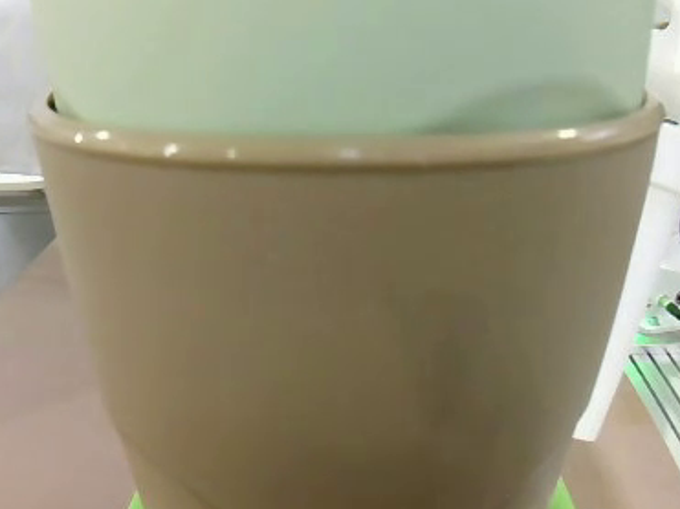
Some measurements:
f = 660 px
### Report the depth value at pixel x=164, y=143. Give it in inches. Format: JSON
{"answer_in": 2.3}

### From the camera, how far is pixel x=175, y=246? Give it in inches. Format: JSON
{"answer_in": 2.4}

### Distance from camera to pixel x=633, y=420: does it exceed 10 in? Format: JSON
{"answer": true}

### Compute the depth of pixel x=145, y=469 in camera coordinates. Give it in inches. Format: JSON
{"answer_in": 3.3}

### Is the separation between pixel x=517, y=55 and the camera under 1 in? Format: JSON
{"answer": false}

